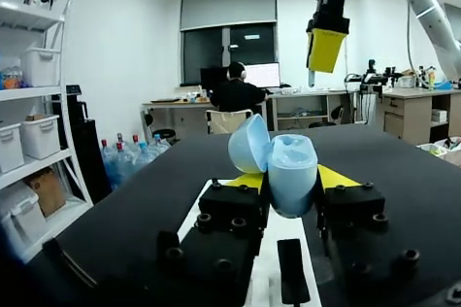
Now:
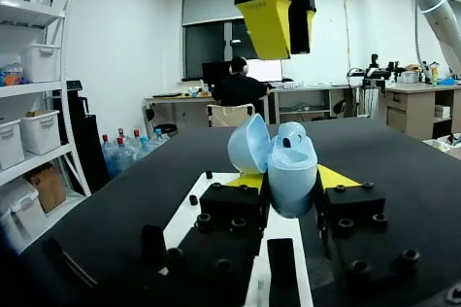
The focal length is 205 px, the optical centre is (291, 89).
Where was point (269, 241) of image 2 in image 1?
[279, 242]
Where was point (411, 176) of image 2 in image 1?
[406, 181]
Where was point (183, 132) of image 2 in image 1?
[183, 138]
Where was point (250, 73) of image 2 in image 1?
[248, 78]
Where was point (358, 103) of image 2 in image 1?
[355, 108]
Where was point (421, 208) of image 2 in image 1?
[416, 210]
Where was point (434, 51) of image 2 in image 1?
[430, 57]
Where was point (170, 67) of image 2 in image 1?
[168, 72]
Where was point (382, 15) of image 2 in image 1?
[379, 20]
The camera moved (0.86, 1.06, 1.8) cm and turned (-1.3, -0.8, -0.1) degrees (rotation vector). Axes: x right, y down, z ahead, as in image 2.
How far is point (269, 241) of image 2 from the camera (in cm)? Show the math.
Match in image 1: (279, 242)
Lens distortion: too large to triangulate
Depth ≈ 12.9 cm
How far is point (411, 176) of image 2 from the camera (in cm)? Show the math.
Match in image 1: (406, 181)
Lens distortion: too large to triangulate
Depth ≈ 27.7 cm
